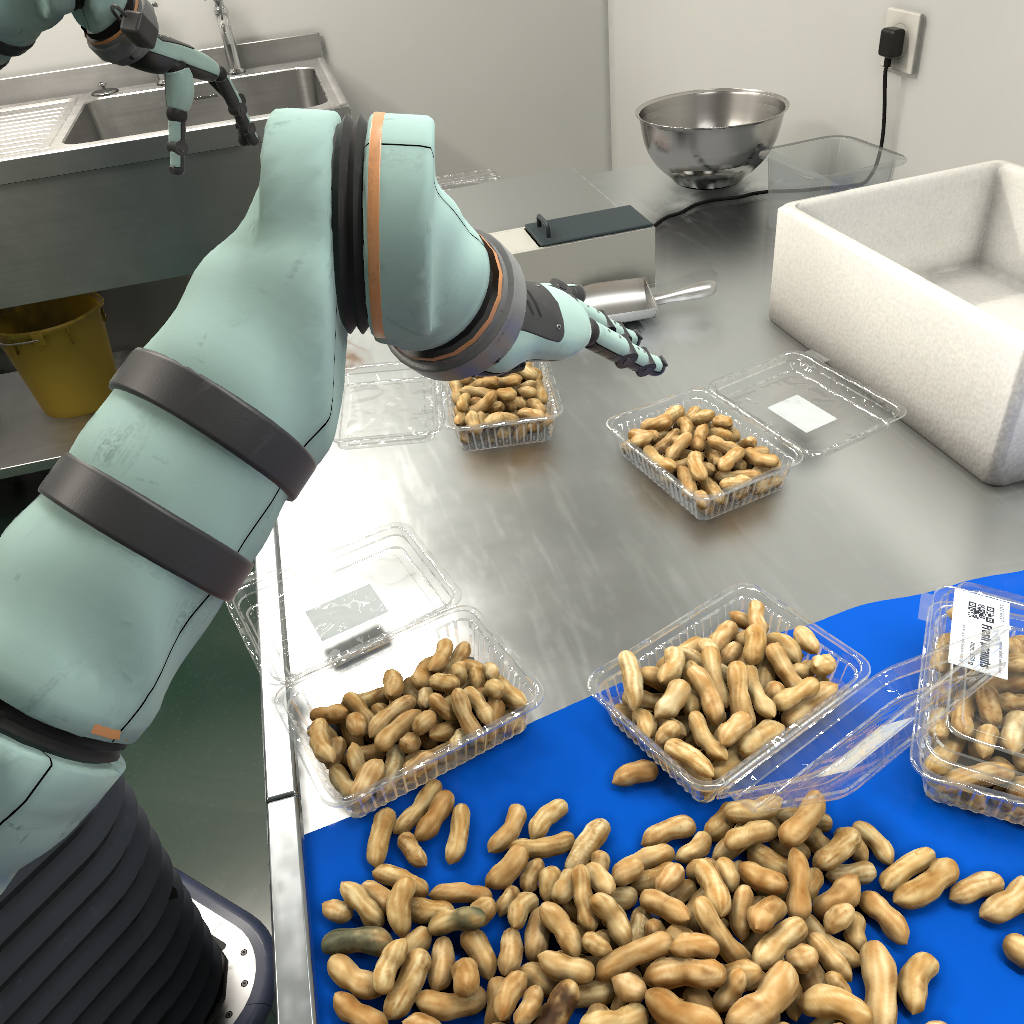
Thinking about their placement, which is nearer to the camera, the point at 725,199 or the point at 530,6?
the point at 725,199

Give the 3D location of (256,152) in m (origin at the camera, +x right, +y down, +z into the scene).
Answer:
(-0.554, -0.779, 1.944)

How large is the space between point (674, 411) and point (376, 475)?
0.323 meters

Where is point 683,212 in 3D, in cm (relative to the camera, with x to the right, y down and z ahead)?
(28.6, -49.9, 149.3)

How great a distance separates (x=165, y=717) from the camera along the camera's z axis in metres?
1.783

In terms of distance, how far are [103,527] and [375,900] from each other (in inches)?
15.09

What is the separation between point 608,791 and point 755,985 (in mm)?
162

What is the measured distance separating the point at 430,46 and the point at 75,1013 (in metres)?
2.394

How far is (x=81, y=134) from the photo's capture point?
2089 mm

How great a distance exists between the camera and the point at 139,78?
7.631 feet

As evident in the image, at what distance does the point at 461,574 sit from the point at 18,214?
1.619m

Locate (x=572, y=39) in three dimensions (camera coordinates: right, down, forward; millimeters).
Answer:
(172, -1345, 2553)

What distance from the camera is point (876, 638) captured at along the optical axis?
0.708 metres

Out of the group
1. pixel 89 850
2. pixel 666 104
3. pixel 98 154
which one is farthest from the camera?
pixel 98 154

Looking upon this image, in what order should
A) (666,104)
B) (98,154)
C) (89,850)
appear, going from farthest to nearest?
1. (98,154)
2. (666,104)
3. (89,850)

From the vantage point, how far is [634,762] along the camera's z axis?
0.621m

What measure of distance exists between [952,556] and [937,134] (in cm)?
89.4

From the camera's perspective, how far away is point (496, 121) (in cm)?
262.8

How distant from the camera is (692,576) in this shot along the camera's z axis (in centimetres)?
78.7

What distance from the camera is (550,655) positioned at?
72.7 centimetres

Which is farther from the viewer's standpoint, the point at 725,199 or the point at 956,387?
the point at 725,199

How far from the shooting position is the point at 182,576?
0.893 ft

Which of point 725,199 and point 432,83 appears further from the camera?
point 432,83
